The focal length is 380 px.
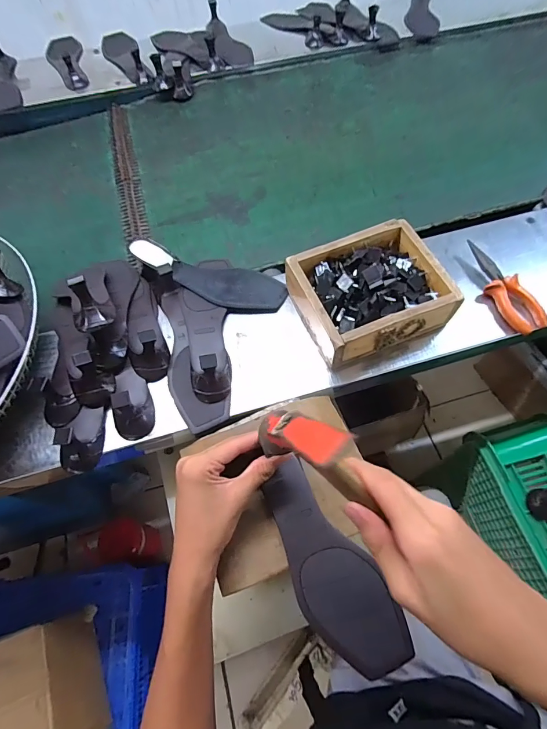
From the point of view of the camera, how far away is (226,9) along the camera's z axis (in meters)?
1.46

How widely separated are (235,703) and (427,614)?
103.3cm

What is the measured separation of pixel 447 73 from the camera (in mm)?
825

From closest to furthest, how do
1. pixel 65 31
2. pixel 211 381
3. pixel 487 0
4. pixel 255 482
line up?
pixel 255 482
pixel 211 381
pixel 487 0
pixel 65 31

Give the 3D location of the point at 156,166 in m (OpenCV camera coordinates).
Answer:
(-0.223, -0.378, 0.720)

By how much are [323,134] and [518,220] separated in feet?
1.27

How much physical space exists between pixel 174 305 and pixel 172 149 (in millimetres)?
393

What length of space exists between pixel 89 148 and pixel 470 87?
0.80 meters

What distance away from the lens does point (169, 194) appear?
0.69m

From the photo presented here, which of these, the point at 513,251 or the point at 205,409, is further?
the point at 513,251

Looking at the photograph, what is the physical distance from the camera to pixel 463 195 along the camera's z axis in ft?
2.19

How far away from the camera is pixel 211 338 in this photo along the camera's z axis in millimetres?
502

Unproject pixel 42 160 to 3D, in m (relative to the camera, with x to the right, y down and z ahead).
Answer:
(-0.482, -0.424, 0.788)

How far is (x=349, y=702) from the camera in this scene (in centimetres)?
42.9

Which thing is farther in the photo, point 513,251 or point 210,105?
point 210,105

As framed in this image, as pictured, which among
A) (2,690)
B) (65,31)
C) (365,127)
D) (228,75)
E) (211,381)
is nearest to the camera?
(211,381)

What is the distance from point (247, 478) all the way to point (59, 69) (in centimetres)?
101.2

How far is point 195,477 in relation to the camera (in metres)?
0.33

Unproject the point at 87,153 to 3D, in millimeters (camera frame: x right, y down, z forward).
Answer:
(-378, -428, 769)

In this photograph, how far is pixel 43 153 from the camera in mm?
797

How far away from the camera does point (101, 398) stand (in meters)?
0.47

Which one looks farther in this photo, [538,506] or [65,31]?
[65,31]

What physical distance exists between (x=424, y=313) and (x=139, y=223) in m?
0.50
